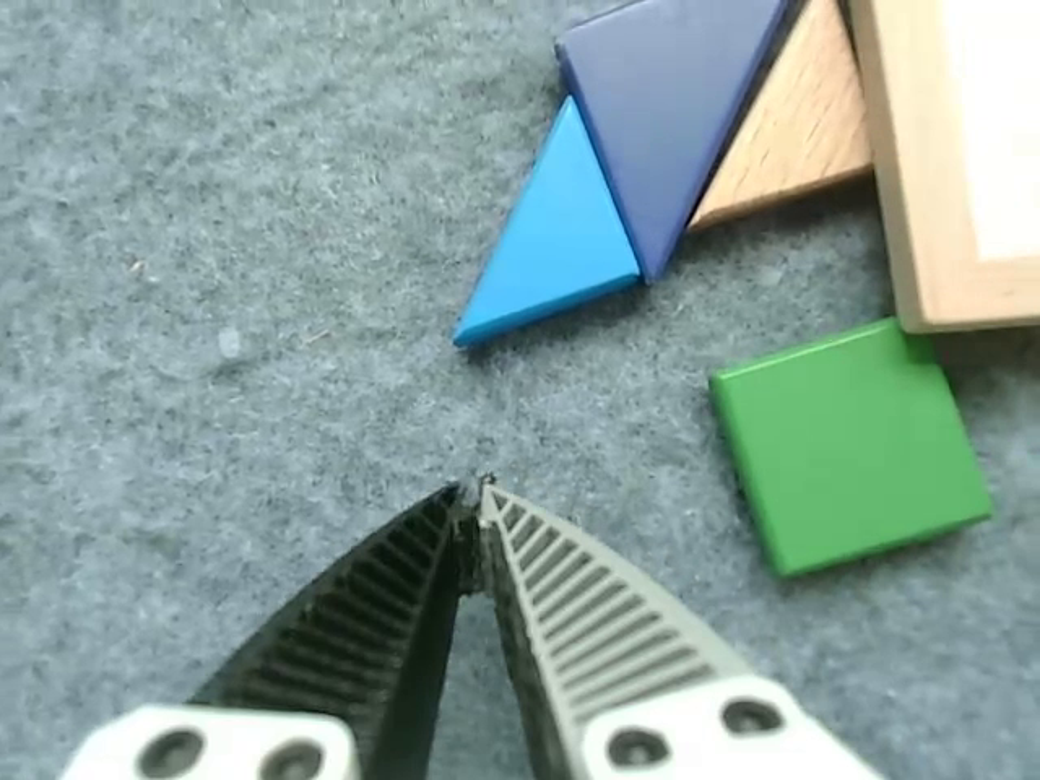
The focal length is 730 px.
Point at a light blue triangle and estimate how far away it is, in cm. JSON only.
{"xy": [559, 246], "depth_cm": 12.6}
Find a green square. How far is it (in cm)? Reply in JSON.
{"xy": [845, 444], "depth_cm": 11.8}
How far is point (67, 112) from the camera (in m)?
0.146
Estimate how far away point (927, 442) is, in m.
0.117
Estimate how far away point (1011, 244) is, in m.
0.121
